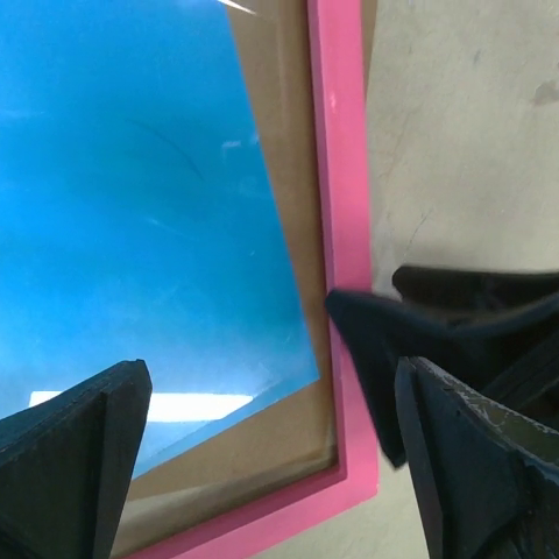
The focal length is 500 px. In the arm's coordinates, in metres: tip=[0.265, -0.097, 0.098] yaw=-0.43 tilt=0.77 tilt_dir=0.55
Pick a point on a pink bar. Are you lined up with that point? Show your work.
Pink bar: at (340, 232)
Going straight down, the gripper lands at: (189, 304)
Offset right in the picture: about 0.072 m
Offset up in the picture: about 0.030 m
Picture right, in the arm's axes = (cos(yaw), sin(yaw)) = (cos(-0.43), sin(-0.43)) = (0.909, -0.417)
Picture up, in the arm's axes = (-sin(yaw), cos(yaw)) = (0.417, 0.909)
Move = offset right * picture right + offset up * picture up = 0.072 * (0.909, -0.417) + 0.030 * (0.417, 0.909) = (0.078, -0.003) m
New position = tip + move = (0.265, -0.097) + (0.078, -0.003) = (0.343, -0.100) m
Length of the move = sqrt(0.078^2 + (-0.003)^2) = 0.078 m
Lined up (within 0.02 m)? 0.078 >= 0.02, so no
